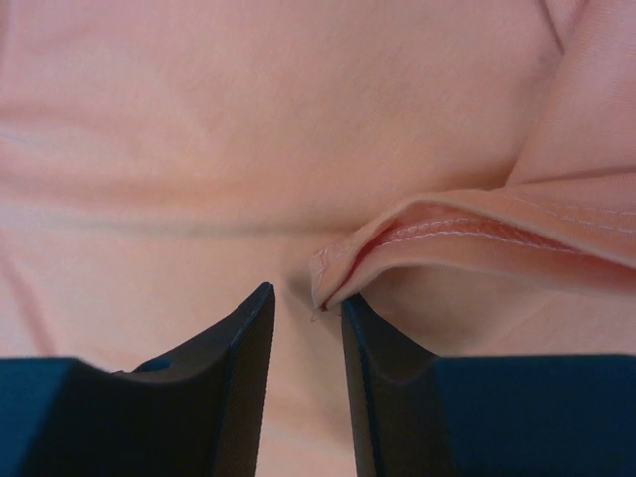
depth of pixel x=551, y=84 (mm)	102
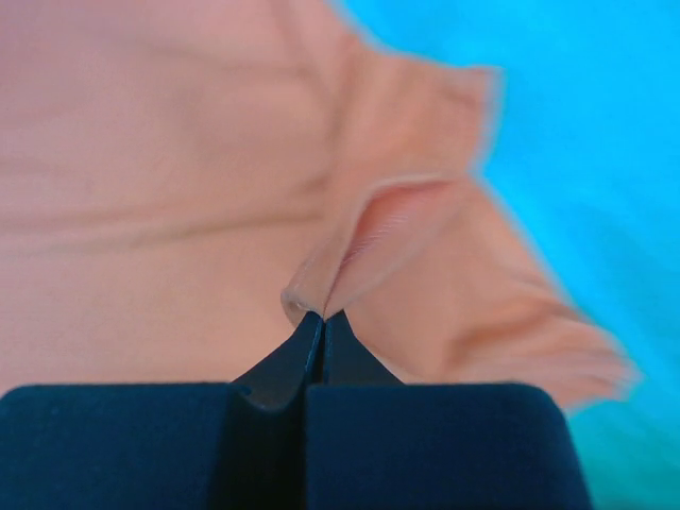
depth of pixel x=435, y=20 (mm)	236
